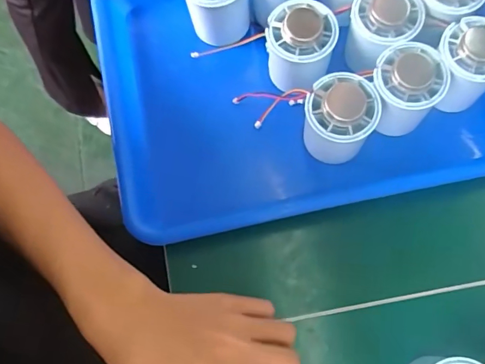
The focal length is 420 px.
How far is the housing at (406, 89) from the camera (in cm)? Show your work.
Edges: (408, 42), (408, 134)
Actual size ~ 7.3 cm
Size in the image = 134 - 42 = 92 px
Distance from the camera = focal length * actual size / size in the image = 420 * 7.3 / 92 = 33.3 cm
